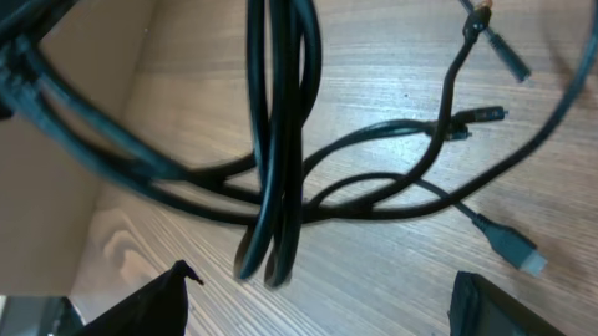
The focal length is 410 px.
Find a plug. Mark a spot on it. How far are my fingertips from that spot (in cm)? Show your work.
Where the fingertips would meet: at (325, 291), depth ~ 9.5 cm
Plug: at (517, 249), depth ~ 28.8 cm
Forward = object depth - fingertip depth = 28.8 - 9.5 = 19.3 cm
Right of the fingertips ~ 13.7 cm
Down from the fingertips ~ 4.1 cm
Total distance = sqrt(forward**2 + right**2 + down**2) = sqrt(19.3**2 + 13.7**2 + 4.1**2) = 24.0 cm
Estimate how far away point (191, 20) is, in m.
0.754
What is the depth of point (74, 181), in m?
0.842
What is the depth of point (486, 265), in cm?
31.1
